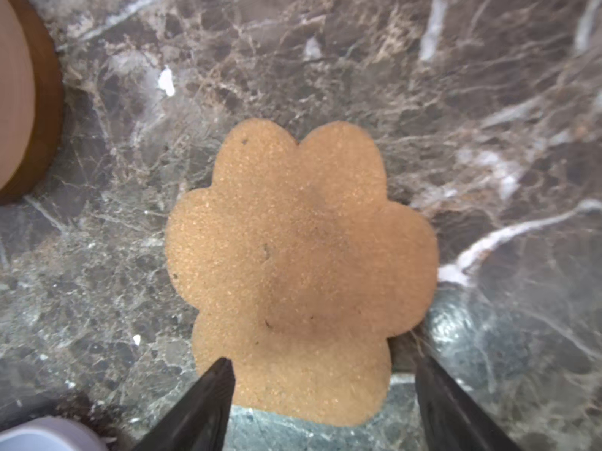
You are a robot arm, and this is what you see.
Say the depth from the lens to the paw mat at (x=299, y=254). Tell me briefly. 4.3 in or so.
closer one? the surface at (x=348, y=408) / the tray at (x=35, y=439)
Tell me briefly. Closer: the surface at (x=348, y=408)
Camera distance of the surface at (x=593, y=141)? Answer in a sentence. The camera is 3.3 in from the surface at (x=593, y=141).
